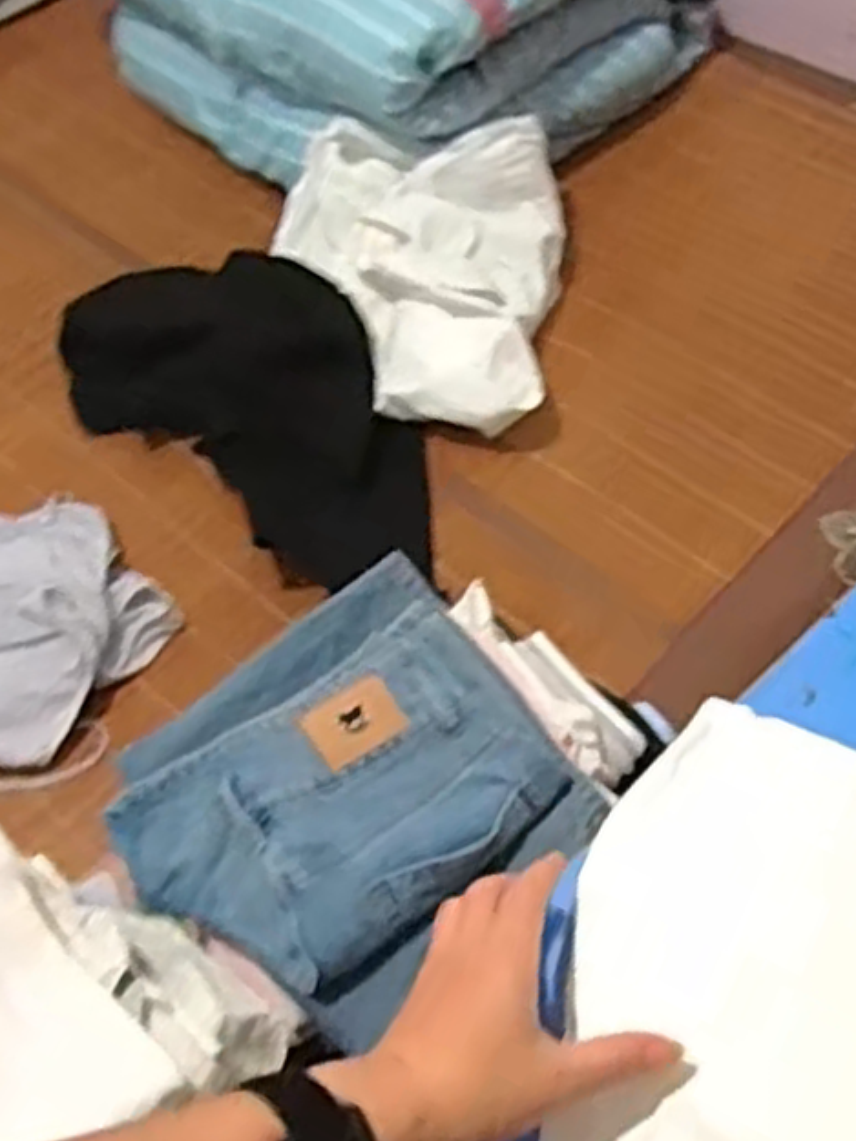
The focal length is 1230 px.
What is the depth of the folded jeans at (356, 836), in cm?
81.4
